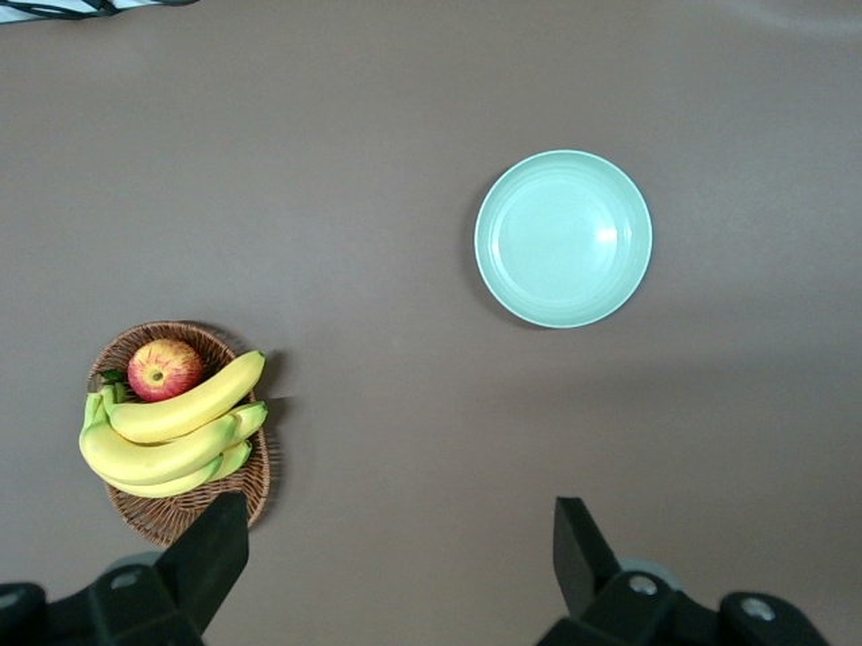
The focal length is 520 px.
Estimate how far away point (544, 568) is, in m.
0.638
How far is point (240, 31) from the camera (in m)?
0.601
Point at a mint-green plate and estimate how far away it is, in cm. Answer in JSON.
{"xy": [563, 229], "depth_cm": 60.4}
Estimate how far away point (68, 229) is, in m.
0.624
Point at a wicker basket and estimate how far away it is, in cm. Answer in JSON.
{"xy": [159, 518], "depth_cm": 63.3}
